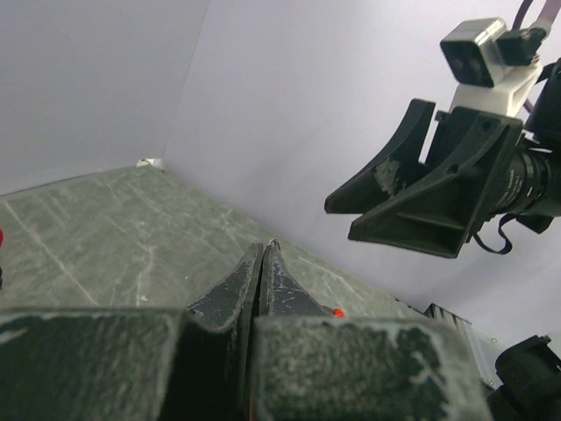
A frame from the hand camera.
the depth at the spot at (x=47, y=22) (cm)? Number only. 43.6
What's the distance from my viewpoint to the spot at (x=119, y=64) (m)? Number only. 0.578
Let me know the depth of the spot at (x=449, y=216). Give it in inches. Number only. 9.7
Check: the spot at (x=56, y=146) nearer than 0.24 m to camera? Nope
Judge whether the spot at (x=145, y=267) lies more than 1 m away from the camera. Nope
